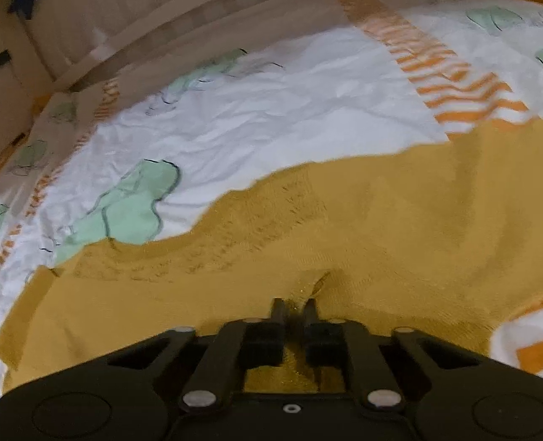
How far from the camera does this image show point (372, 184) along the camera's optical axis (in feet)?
0.654

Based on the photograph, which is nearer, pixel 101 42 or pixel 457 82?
pixel 457 82

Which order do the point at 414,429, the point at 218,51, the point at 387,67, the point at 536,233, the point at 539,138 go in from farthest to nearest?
the point at 218,51 > the point at 387,67 > the point at 539,138 > the point at 536,233 > the point at 414,429

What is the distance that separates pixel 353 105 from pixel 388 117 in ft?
0.152

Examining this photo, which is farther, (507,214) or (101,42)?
(101,42)

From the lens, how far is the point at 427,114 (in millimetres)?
234

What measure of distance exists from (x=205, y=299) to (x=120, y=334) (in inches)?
2.85

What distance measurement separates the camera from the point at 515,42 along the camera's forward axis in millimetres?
279

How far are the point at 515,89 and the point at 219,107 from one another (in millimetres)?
374

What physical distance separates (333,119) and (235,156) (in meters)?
0.099

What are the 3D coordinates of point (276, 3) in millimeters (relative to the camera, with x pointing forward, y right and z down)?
(776, 4, -652)

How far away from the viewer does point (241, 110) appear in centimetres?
38.2

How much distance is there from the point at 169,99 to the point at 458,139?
617 millimetres

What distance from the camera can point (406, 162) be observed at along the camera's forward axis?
0.201m

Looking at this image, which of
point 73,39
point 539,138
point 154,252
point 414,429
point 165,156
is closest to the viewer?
point 414,429

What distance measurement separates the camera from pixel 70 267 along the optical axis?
0.307 metres

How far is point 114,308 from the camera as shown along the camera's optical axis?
0.700ft

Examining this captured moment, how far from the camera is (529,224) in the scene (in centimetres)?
12.7

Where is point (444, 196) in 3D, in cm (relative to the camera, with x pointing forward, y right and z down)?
(16.5, 10.2, -1.5)

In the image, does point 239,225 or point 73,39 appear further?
point 73,39

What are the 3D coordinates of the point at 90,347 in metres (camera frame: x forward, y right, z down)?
(0.193, -0.137, 0.093)

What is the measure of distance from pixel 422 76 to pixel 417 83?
0.019 m

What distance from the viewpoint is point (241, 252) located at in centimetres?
19.8
